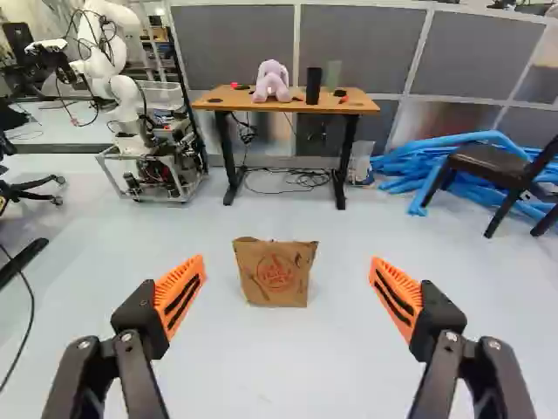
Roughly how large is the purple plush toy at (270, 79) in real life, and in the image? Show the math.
Actual size: about 20.7 cm
Opposite edges: (270, 59), (271, 96)
Size in the image = sqrt((271 - 270)^2 + (96 - 59)^2) = 37 px
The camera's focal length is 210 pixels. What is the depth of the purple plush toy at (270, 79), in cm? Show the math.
Distance from the camera = focal length * actual size / size in the image = 210 * 20.7 / 37 = 117.5 cm
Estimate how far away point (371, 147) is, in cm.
159.1
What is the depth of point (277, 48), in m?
1.405
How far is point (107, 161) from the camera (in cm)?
205.8
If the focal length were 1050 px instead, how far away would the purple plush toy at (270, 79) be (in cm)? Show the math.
Distance from the camera = focal length * actual size / size in the image = 1050 * 20.7 / 37 = 587.4 cm
